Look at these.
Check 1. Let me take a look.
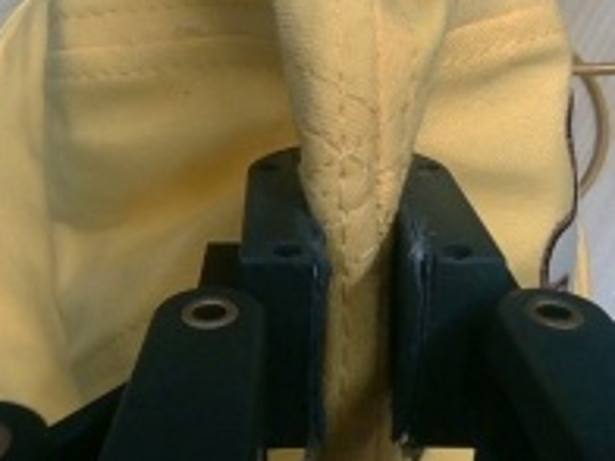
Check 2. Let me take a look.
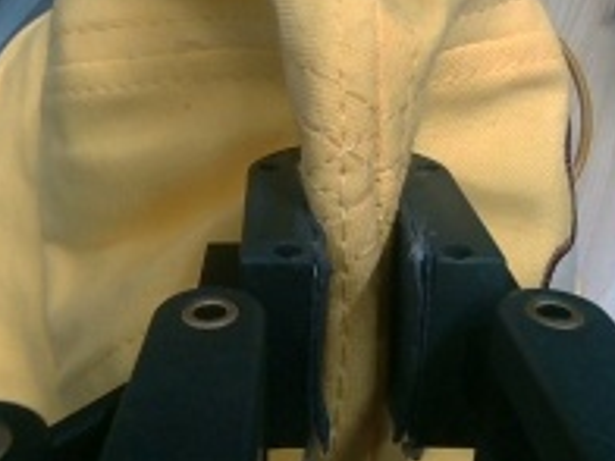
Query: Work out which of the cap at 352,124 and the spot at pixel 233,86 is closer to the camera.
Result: the cap at 352,124
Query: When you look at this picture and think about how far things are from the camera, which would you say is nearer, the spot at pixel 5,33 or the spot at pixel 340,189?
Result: the spot at pixel 340,189
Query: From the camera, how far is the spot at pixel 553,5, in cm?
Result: around 54.9cm
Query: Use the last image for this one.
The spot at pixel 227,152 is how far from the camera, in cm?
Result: around 13.4cm
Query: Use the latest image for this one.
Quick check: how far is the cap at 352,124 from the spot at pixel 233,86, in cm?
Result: around 4.5cm
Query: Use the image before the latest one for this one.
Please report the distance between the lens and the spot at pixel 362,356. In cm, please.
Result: around 9.4cm
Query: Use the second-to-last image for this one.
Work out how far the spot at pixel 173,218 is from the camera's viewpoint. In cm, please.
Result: around 15.0cm
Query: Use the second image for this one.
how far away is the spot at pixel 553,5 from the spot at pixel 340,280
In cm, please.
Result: around 53.3cm
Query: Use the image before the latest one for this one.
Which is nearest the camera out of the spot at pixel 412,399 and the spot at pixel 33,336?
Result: the spot at pixel 412,399
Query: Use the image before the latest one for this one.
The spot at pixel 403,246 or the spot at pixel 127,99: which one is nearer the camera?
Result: the spot at pixel 403,246
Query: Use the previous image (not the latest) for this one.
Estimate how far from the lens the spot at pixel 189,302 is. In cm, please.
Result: around 7.6cm
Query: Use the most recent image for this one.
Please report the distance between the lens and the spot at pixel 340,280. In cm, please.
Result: around 9.1cm
